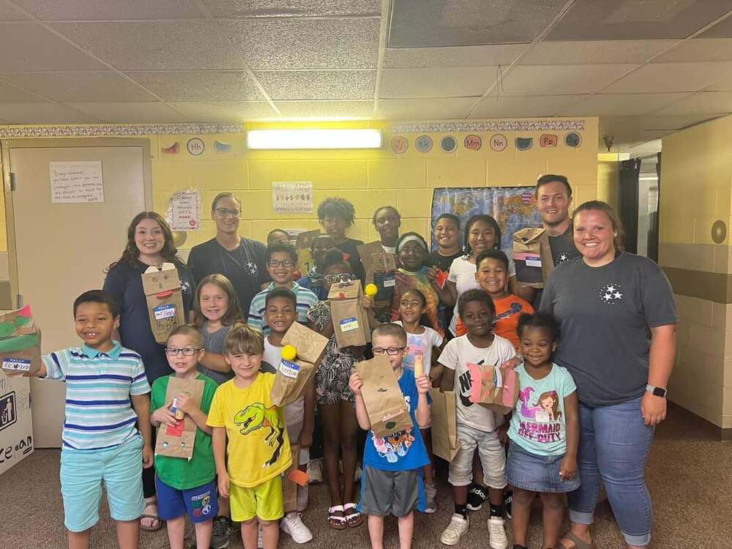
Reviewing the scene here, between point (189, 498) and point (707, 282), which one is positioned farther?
point (707, 282)

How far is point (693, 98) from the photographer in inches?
118

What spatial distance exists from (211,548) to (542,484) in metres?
1.51

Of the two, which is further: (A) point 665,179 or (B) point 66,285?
(A) point 665,179

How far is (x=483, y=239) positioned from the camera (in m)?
2.99

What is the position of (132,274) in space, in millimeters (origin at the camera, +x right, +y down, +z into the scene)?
(-1161, -2, 2514)

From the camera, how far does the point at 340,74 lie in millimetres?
2420

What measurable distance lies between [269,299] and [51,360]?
3.11 ft

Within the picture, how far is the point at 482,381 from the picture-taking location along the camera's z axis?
6.75 feet

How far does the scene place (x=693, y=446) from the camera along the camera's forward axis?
3.41 meters

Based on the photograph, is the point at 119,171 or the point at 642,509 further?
the point at 119,171

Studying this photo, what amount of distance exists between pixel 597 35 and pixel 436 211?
58.3 inches

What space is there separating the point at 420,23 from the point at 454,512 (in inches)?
88.6

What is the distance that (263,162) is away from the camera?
10.9ft

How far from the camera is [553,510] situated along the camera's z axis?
2.18 meters

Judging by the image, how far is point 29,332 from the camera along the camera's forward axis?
2023mm

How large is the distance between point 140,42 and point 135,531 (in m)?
2.02

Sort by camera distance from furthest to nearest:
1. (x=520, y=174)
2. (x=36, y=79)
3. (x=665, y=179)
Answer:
1. (x=665, y=179)
2. (x=520, y=174)
3. (x=36, y=79)

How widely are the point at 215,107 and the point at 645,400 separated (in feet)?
8.71

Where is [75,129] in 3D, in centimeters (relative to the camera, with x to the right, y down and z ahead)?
(-193, -96, 336)

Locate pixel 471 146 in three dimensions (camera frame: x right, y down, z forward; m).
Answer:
(0.69, -0.85, 3.33)

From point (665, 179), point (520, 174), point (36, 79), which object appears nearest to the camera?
point (36, 79)

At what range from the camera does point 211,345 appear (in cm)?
238
